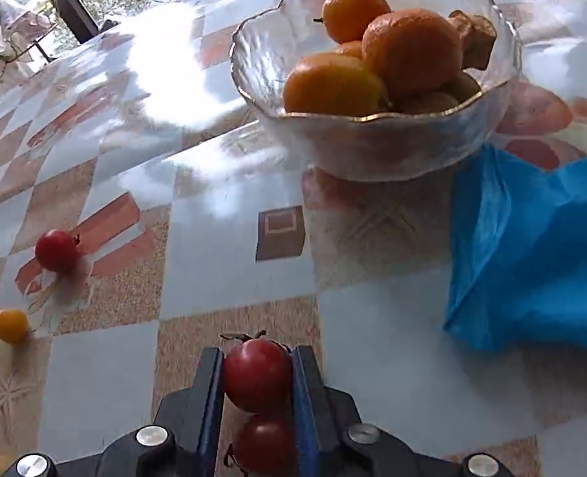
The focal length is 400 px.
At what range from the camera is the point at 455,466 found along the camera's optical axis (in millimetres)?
70

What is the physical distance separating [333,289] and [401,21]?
0.331 feet

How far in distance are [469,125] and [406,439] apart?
0.337 ft

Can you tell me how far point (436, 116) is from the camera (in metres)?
0.112

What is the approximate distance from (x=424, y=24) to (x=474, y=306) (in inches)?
3.76

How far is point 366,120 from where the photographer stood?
11.5cm

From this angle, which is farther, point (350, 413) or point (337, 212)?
point (337, 212)

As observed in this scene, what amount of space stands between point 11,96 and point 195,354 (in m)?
0.499

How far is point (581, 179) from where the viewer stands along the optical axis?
0.121m

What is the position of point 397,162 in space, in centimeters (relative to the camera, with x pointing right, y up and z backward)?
(3.7, 2.7, -13.6)

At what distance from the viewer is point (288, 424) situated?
0.106 meters

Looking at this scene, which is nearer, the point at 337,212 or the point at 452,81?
the point at 452,81

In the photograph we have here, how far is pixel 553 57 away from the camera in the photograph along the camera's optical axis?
181mm

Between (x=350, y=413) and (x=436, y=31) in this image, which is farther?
(x=436, y=31)

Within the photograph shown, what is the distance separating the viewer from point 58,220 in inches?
8.55

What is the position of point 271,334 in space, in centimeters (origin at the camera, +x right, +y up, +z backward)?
(-0.8, -3.4, -14.0)

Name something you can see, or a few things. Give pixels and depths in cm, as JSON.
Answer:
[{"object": "red cherry tomato", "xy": [257, 373], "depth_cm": 10.4}]

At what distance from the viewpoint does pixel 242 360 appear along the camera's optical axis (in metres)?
0.106
